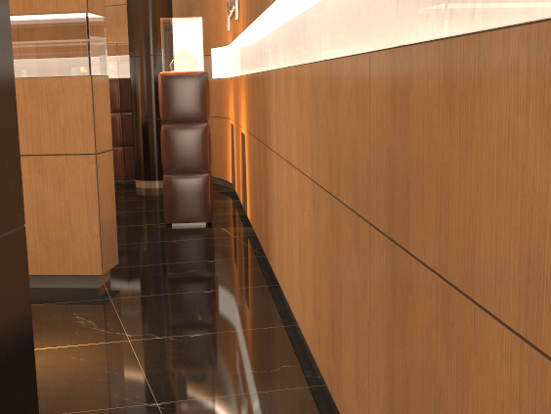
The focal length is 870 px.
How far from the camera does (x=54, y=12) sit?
18.6 feet

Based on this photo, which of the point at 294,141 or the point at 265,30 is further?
the point at 265,30

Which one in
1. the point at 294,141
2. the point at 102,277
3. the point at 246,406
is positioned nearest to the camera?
the point at 246,406

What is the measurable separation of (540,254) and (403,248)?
0.90 meters

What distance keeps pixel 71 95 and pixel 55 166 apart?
494 mm

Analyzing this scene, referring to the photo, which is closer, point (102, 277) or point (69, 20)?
point (69, 20)

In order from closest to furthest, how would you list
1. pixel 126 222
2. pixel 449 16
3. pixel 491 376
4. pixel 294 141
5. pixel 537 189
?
pixel 537 189
pixel 491 376
pixel 449 16
pixel 294 141
pixel 126 222

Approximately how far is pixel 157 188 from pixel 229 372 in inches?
309

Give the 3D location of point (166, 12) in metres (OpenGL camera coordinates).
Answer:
(-1.46, 2.59, -11.63)

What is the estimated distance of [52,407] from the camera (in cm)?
370

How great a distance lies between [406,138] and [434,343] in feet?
1.73

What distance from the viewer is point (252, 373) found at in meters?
4.13

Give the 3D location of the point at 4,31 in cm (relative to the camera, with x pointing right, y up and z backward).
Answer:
(-83, 54, -265)

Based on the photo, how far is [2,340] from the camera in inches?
102

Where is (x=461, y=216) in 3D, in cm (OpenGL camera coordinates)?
(38, -2, -178)

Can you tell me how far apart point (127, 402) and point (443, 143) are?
2.34 m

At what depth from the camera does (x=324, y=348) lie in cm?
368

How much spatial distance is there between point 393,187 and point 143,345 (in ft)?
8.51

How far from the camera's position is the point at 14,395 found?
2670mm

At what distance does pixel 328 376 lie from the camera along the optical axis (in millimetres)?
3593

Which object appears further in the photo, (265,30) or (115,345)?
(265,30)

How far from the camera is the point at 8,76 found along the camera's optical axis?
2677mm

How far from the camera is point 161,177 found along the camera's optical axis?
38.8 feet
